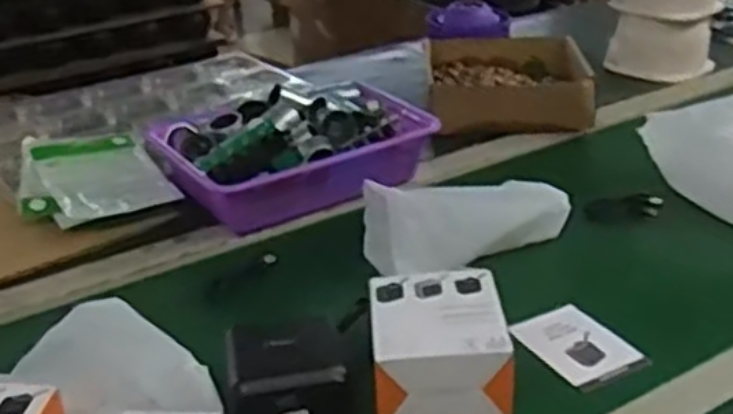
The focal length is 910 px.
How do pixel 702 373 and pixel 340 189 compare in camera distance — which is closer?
pixel 702 373

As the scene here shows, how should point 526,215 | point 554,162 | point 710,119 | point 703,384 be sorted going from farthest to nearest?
point 554,162
point 710,119
point 526,215
point 703,384

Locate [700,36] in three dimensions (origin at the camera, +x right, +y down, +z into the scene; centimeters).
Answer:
(48.3, -24.7, 130.7)

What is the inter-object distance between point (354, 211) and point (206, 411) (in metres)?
0.359

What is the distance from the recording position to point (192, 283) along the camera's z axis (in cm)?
87.4

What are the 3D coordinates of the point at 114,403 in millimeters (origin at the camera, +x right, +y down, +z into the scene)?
(-183, 143, 668)

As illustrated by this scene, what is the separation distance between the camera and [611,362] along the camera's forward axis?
28.79 inches

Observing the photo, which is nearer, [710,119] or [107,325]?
[107,325]

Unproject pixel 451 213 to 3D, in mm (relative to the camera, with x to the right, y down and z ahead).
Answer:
(81, 6, 866)

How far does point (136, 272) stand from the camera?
89.2 cm

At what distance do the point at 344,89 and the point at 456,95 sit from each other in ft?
0.472

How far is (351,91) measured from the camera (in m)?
1.116

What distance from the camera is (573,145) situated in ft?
3.675

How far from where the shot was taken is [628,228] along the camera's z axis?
3.112ft

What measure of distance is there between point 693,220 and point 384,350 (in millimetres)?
430

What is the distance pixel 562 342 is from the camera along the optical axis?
75.3cm

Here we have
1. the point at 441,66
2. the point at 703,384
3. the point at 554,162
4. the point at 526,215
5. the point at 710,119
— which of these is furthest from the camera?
the point at 441,66

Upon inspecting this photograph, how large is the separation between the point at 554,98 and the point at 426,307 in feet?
1.666

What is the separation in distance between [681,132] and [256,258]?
471 mm

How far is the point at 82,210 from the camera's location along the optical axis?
95.2 centimetres

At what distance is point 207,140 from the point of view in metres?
0.984

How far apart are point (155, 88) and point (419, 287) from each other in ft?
2.429

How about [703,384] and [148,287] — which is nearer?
[703,384]
